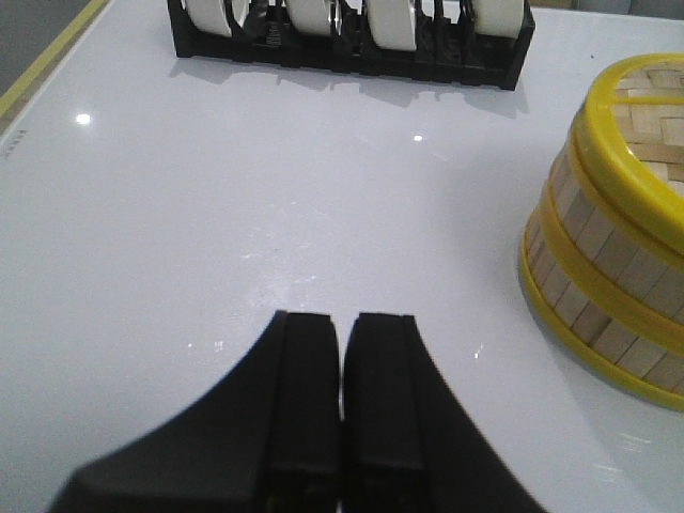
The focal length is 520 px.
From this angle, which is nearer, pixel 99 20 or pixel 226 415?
pixel 226 415

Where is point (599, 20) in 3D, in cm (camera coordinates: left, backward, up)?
(-36.6, -75.5, 30.3)

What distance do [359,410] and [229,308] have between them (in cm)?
32.4

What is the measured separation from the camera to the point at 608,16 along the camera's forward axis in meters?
0.77

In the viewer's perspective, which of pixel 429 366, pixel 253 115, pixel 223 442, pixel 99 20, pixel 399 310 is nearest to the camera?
pixel 223 442

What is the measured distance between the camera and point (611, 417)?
35.4cm

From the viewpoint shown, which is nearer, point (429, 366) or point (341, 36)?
point (429, 366)

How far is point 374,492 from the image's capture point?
72 millimetres

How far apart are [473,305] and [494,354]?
43 mm

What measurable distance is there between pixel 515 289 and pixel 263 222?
0.22 m

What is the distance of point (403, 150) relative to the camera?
53.6 centimetres

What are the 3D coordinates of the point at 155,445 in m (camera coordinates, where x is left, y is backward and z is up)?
(0.025, -0.069, -0.028)

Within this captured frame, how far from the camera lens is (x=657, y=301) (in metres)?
0.31

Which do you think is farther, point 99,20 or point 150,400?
point 99,20

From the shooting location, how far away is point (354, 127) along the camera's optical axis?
1.823ft

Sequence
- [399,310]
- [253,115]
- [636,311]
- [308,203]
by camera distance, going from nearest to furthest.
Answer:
1. [636,311]
2. [399,310]
3. [308,203]
4. [253,115]

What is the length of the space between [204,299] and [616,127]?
306 mm

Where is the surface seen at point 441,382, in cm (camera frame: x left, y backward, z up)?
(-1.7, -9.2, -2.6)

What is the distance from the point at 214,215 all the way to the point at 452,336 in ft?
0.74

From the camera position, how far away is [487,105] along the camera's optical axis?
0.60 metres

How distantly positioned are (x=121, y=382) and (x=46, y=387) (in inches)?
1.85

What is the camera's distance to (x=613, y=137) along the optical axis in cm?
32.3

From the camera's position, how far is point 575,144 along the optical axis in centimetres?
34.7
